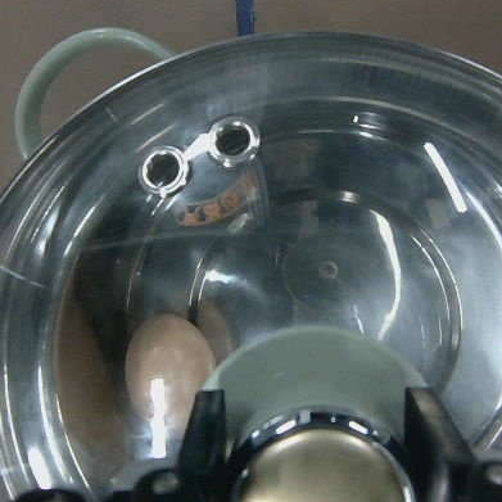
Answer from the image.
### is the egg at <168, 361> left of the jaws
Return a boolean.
true

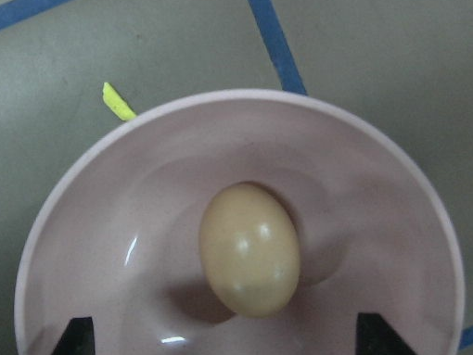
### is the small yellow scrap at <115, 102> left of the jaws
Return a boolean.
true

